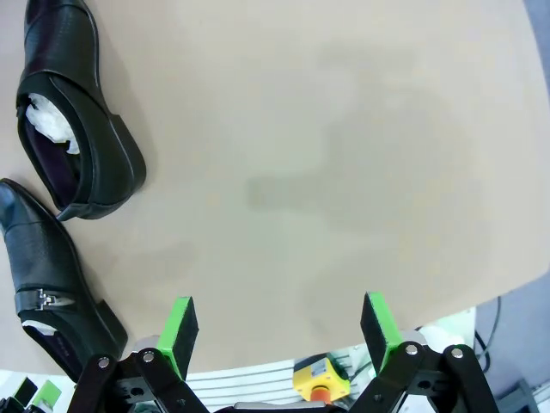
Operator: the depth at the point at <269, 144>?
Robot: around 269 millimetres
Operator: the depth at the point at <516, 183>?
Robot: around 259 millimetres
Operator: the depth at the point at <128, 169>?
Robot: around 241 millimetres
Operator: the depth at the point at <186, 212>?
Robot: around 296 millimetres
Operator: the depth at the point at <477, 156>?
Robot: around 255 millimetres
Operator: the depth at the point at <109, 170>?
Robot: around 217 millimetres
